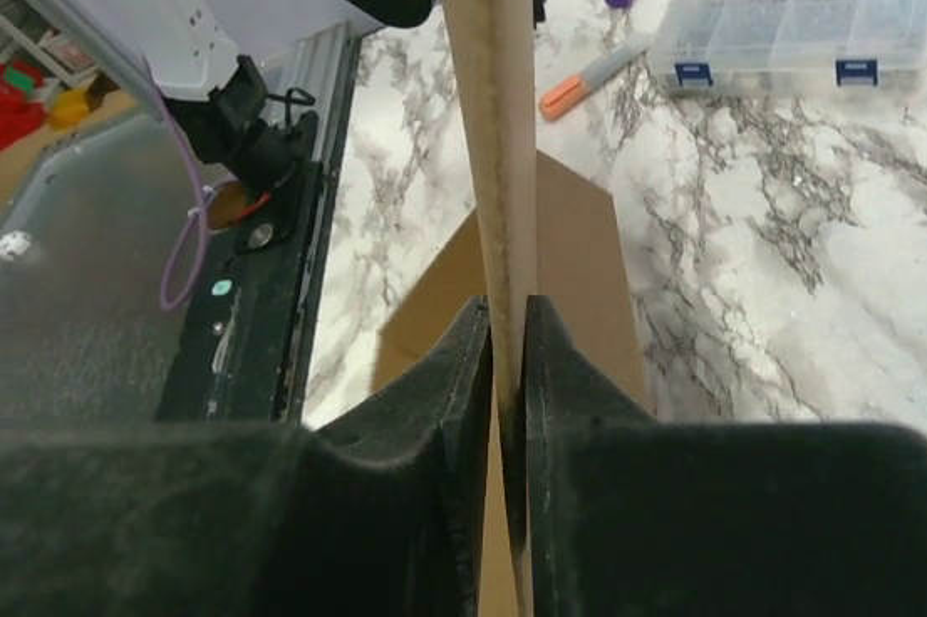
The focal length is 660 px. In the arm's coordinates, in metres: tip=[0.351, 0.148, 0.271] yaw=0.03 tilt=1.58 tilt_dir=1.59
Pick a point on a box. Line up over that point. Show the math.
Box: at (807, 22)
Where the gripper would land: (710, 568)
Error right in the picture ≈ 0.139 m
Error up in the picture ≈ 0.342 m
Picture right, in the arm's axes = (cos(yaw), sin(yaw)) = (cos(0.03), sin(0.03)) = (1.000, 0.030)
Picture up, in the arm's axes = (-sin(yaw), cos(yaw)) = (-0.030, 1.000)
Move = error right × picture right + error up × picture up = 0.139 × (1.000, 0.030) + 0.342 × (-0.030, 1.000) = (0.129, 0.346) m
Target = tip + move = (0.351, 0.148) + (0.129, 0.346) = (0.480, 0.494) m
Distance to move = √(0.129² + 0.346²) = 0.369 m
Lined up already (within 0.02 m)? 0.369 ≥ 0.02, so no
